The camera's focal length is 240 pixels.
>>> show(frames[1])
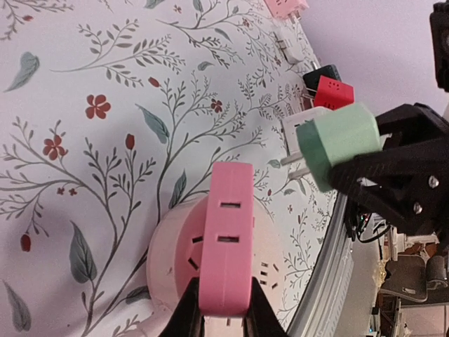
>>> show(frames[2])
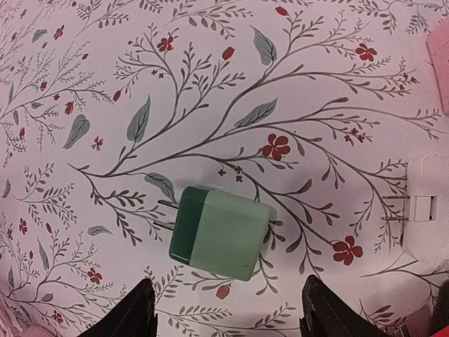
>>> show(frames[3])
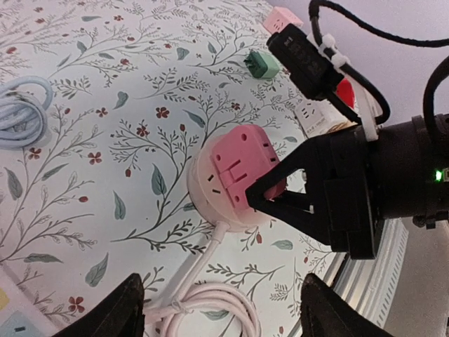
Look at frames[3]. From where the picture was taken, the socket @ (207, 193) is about 22 centimetres away.
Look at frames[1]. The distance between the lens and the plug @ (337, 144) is 11 centimetres.
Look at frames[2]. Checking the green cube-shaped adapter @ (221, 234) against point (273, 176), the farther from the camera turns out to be point (273, 176).
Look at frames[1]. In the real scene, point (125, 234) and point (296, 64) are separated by 38 centimetres, point to point.
